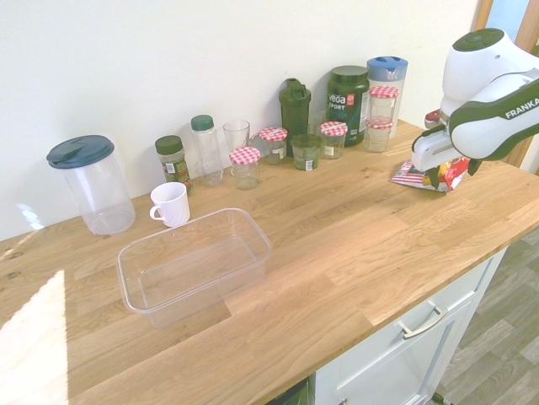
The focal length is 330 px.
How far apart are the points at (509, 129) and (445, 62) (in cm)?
17.9
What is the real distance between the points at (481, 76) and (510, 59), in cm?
4.2
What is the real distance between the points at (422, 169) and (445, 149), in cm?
5.7
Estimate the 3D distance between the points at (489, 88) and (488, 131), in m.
0.081
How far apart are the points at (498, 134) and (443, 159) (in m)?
0.234
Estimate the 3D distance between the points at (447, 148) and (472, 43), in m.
0.212
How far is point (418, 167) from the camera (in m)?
0.688
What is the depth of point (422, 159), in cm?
67.2
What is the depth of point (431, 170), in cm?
71.9
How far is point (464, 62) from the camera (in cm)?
52.0
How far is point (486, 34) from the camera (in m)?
0.512
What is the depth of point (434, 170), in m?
0.718
